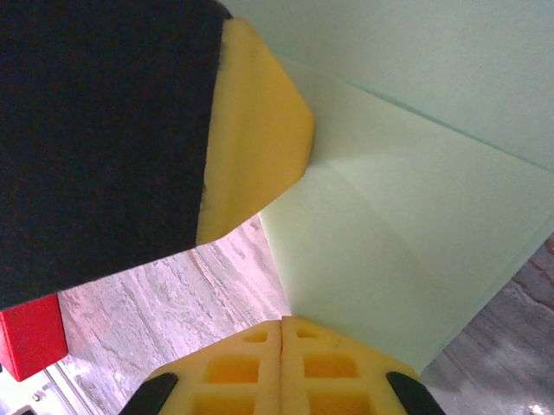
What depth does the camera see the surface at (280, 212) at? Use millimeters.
approximately 94 millimetres
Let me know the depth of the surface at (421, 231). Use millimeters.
approximately 75 millimetres
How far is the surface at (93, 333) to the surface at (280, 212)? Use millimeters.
approximately 166 millimetres
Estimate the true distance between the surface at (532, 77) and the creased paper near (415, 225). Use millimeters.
approximately 34 millimetres
